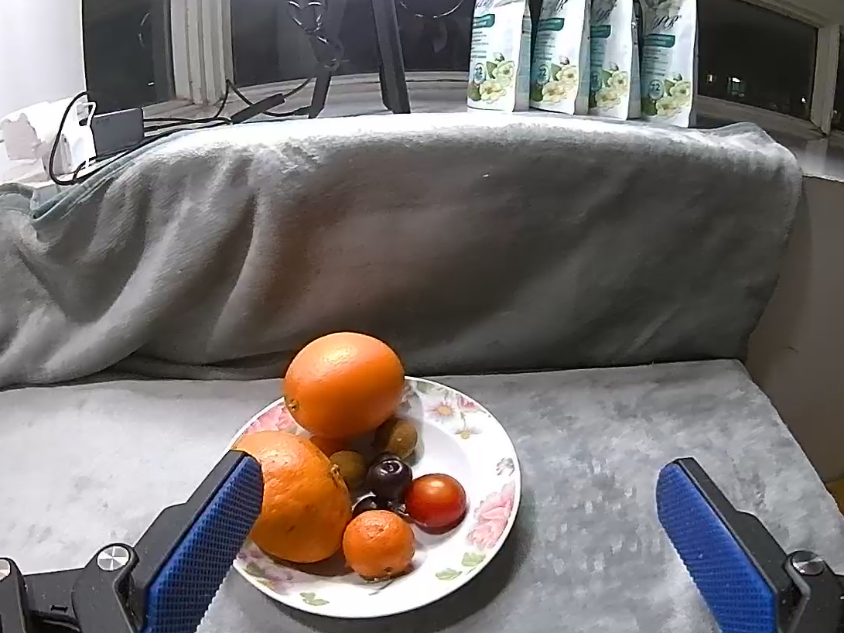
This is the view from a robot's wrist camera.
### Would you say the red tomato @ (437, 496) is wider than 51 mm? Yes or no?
No.

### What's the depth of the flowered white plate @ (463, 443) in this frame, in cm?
29.0

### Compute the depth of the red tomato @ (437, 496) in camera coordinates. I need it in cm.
24.4

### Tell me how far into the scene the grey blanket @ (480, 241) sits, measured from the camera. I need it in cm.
32.8

